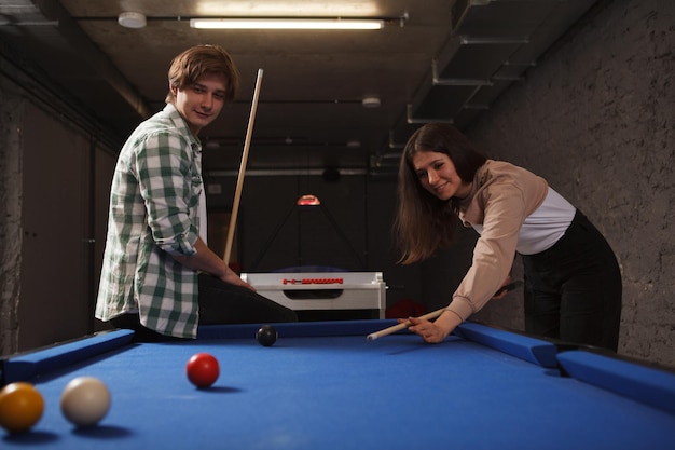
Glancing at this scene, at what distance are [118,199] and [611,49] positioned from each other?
11.0 feet

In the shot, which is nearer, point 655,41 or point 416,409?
point 416,409

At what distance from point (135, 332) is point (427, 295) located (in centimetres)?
873

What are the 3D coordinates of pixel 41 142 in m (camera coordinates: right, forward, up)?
(-2.57, 5.49, 0.71)

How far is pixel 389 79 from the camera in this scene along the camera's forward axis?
239 inches

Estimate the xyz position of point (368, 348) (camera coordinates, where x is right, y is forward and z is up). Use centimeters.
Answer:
(10, 197, -38)

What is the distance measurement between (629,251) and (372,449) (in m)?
3.53

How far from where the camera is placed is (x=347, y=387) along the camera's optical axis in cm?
126

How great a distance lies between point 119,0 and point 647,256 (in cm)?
372

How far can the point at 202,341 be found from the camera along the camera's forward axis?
220cm

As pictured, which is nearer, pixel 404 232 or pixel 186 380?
pixel 186 380

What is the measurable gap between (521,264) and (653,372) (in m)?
4.67

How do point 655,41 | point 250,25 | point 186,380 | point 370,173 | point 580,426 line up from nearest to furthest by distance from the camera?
point 580,426, point 186,380, point 655,41, point 250,25, point 370,173

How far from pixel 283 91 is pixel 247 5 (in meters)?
2.05

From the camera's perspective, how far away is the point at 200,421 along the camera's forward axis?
0.96m

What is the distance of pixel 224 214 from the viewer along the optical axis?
1111cm

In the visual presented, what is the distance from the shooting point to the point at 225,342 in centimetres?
217

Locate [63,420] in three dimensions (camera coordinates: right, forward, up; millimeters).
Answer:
(-422, 972, -300)

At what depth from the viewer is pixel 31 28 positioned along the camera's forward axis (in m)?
4.33

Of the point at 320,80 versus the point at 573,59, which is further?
the point at 320,80

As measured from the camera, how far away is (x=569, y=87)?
4754mm

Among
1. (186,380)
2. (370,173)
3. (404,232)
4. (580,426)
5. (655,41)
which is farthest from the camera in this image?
(370,173)

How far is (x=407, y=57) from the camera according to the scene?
544 centimetres
